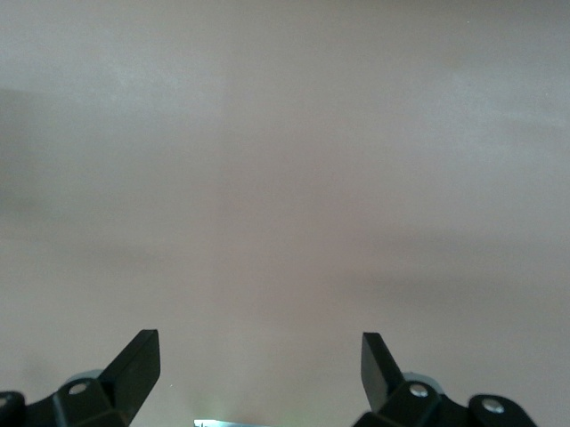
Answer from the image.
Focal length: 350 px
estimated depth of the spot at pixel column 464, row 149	56.5cm.
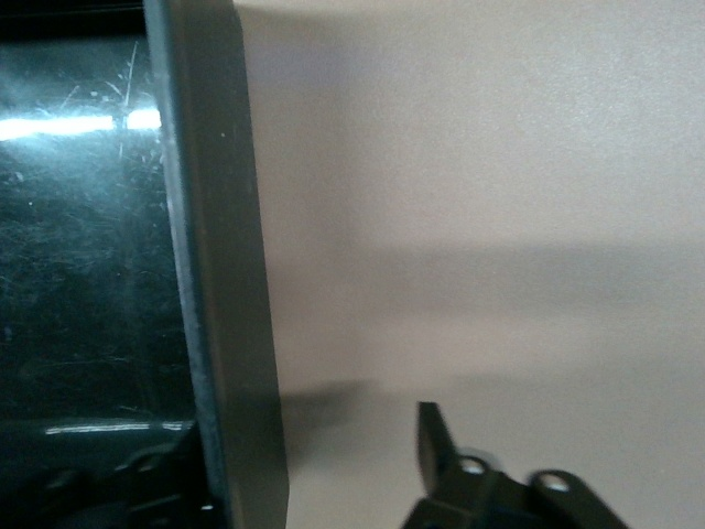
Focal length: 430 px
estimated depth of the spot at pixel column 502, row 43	17.2cm.
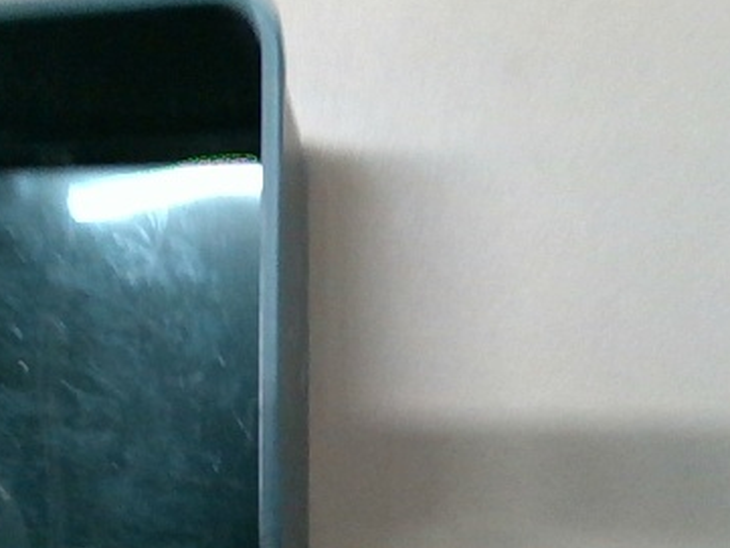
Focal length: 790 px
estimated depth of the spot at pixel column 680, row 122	25.1cm.
